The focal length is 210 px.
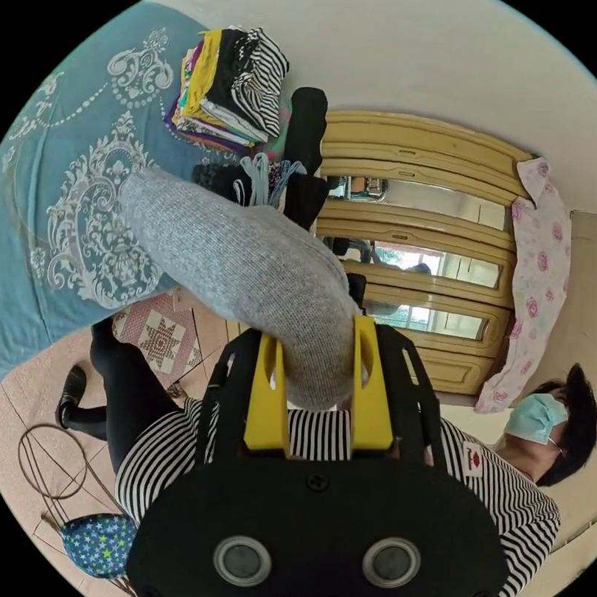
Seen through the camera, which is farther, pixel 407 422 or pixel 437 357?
pixel 437 357

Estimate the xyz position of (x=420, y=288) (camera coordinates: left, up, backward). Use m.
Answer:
(-0.638, 0.066, -0.971)

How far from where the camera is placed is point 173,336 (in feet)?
3.47

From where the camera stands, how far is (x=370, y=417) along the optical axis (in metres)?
0.06

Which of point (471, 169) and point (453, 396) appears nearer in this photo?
point (471, 169)

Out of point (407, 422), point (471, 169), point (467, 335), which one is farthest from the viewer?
point (467, 335)

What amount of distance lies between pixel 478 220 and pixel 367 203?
0.60 metres

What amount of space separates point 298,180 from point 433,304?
0.95 m

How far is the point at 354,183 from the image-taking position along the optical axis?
949 mm

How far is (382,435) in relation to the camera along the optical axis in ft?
0.18

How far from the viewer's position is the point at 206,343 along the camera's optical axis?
1.35 meters

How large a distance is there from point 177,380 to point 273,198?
1.18 m

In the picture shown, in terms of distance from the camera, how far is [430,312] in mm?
986

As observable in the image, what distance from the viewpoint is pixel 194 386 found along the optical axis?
1241 millimetres

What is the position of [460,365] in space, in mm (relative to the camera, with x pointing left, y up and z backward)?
(-988, -385, -971)

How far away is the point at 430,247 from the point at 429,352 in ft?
1.98

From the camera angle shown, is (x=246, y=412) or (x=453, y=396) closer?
(x=246, y=412)

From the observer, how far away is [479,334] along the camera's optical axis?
90.6 cm

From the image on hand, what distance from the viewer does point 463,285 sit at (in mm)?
884

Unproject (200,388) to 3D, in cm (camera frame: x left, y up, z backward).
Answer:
(72.0, -62.7, -131.2)

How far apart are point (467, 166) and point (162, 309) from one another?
1.73 m

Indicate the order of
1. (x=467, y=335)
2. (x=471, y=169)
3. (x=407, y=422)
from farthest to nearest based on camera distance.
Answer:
(x=467, y=335) → (x=471, y=169) → (x=407, y=422)

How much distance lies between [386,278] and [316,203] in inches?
26.03
